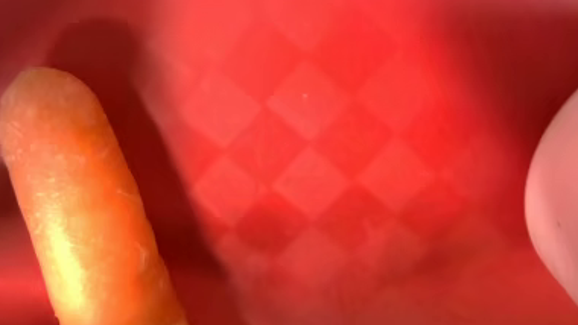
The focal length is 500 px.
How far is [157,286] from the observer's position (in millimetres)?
92

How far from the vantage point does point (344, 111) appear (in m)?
0.10

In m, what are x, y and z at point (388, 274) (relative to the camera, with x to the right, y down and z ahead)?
(0.022, 0.026, 0.115)

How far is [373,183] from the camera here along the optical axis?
0.353 ft

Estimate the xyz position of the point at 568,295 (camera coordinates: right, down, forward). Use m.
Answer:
(0.064, 0.031, 0.121)

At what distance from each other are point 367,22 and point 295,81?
1.7 cm

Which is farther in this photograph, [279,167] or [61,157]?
[279,167]

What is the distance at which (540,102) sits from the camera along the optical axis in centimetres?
10.6

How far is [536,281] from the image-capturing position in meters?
0.12

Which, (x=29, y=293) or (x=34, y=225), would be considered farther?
(x=29, y=293)

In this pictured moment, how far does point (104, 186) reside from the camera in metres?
0.08

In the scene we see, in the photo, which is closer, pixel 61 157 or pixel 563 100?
pixel 61 157

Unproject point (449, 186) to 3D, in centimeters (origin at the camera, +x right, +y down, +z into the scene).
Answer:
(3.4, 0.5, 11.0)

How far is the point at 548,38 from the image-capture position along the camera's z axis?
0.10m

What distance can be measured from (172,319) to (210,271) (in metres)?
0.02

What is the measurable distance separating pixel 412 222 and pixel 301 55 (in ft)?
0.14

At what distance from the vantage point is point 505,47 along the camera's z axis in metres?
0.10

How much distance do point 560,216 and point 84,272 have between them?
3.50 inches

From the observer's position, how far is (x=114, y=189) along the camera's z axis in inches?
3.38
